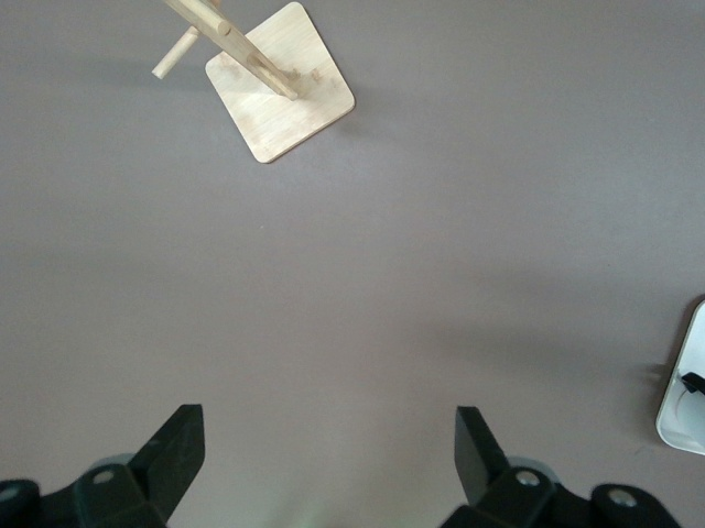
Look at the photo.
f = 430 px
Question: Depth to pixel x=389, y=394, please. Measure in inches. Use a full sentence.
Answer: The depth of pixel x=389, y=394 is 25.1 inches.

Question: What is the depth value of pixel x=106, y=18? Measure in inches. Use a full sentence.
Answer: Measured from the camera, pixel x=106, y=18 is 24.2 inches away.

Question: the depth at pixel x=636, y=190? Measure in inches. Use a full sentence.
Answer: From where the picture was taken, pixel x=636, y=190 is about 21.8 inches away.

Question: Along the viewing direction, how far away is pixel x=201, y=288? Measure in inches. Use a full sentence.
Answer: The camera is separated from pixel x=201, y=288 by 25.7 inches.

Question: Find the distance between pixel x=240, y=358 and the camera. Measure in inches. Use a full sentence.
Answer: In this image, the depth of pixel x=240, y=358 is roughly 26.0 inches.

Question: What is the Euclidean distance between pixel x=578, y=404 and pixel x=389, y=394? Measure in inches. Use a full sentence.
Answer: Going straight from pixel x=578, y=404 to pixel x=389, y=394 covers 10.6 inches.

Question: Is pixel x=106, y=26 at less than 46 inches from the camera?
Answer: yep

